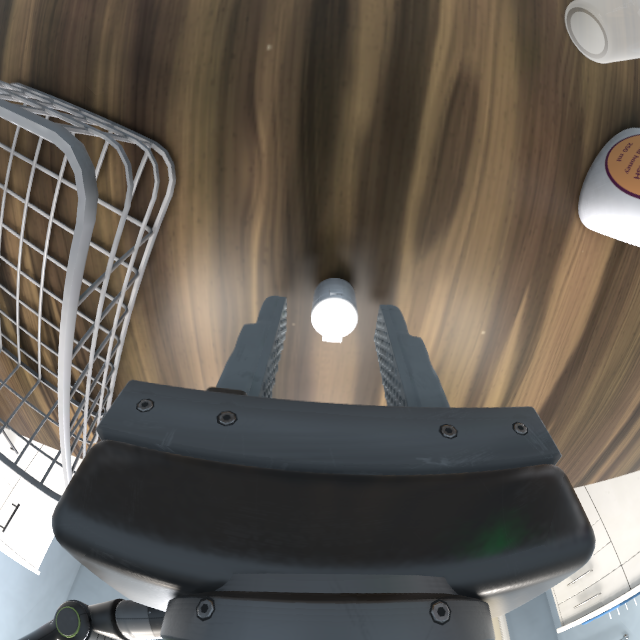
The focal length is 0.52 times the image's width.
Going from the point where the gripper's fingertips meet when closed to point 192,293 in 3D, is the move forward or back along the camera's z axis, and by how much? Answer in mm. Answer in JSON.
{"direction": "forward", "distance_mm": 20}

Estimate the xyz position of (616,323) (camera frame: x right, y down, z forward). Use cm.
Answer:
(22.3, 0.3, 18.0)

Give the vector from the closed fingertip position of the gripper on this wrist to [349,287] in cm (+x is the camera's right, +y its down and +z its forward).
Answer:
(1.0, -1.6, 0.8)

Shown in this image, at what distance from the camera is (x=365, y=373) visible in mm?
205

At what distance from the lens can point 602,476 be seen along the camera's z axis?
0.280 meters

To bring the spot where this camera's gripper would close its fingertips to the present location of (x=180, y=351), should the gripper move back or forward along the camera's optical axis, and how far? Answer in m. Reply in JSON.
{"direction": "forward", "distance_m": 0.040}

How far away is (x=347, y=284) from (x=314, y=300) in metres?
0.021

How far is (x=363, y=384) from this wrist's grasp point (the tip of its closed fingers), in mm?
66

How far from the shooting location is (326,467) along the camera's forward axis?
61mm

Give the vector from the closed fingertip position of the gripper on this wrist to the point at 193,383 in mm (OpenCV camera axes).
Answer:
(-93, 45, 52)

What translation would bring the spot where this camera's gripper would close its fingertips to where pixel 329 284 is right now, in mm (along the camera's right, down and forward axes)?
(-1, -17, 5)

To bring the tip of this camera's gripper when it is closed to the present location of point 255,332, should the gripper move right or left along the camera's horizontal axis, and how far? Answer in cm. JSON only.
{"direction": "left", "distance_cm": 3.1}

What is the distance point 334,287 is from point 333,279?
0.011m

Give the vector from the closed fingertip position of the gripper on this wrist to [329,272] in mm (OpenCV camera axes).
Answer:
(-1, -24, 11)

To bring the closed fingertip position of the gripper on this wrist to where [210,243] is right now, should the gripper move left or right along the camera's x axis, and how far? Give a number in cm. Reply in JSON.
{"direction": "left", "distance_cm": 6.5}

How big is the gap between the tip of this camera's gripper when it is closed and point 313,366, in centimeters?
5.1

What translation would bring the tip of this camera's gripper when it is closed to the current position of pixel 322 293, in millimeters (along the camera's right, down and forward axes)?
(-5, -12, -2)

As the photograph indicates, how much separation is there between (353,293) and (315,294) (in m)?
0.020

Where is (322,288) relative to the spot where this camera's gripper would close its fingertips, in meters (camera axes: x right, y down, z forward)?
(-0.004, -0.015, 0.004)

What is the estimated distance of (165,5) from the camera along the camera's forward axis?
10.3cm
